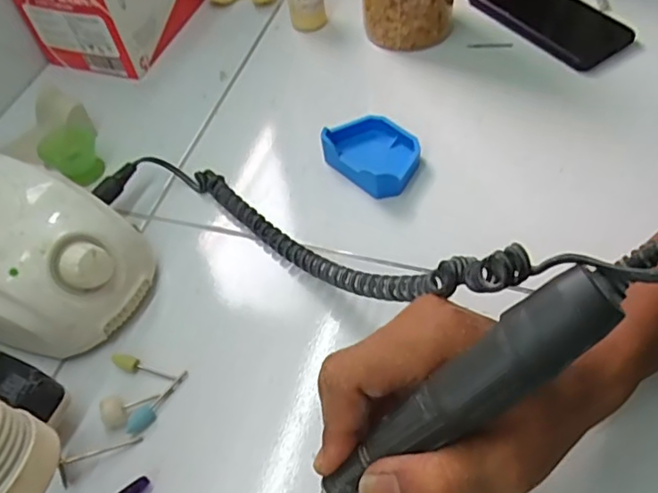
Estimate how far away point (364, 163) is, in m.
0.446
